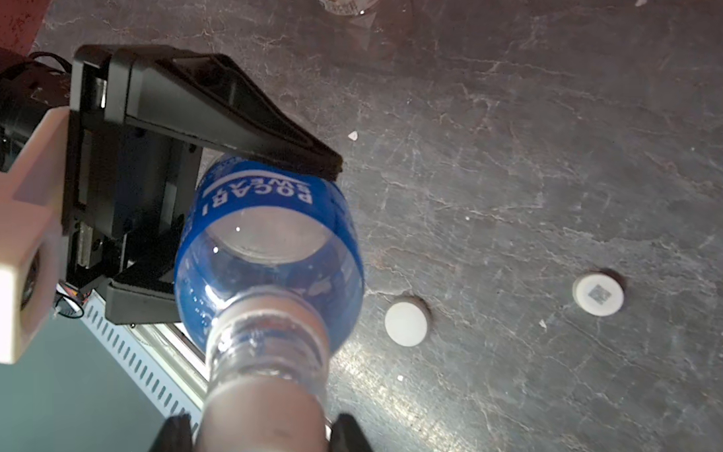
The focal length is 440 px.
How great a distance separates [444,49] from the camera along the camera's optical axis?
42.9 cm

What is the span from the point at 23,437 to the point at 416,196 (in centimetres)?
61.1

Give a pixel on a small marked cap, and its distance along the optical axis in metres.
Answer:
(597, 294), 0.394 metres

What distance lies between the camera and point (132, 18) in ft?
1.691

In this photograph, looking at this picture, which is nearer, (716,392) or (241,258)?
(241,258)

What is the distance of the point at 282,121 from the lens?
17.6cm

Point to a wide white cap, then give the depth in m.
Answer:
(407, 322), 0.428 m

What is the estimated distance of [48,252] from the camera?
0.110 metres

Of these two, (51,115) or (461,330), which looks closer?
(51,115)

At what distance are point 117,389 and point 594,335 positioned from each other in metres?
0.500

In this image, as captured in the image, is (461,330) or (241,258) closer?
(241,258)

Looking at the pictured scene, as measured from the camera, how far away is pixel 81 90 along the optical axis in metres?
0.144

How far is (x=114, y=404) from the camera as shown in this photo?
51.4 cm

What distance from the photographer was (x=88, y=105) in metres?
0.149

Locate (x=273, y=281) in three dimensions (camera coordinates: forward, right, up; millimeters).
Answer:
(128, -26, -15)

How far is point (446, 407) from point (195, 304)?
0.343m

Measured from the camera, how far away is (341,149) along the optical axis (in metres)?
0.451

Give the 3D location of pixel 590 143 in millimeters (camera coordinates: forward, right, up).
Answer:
(404, 175, 63)

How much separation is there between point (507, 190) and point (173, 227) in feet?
0.992
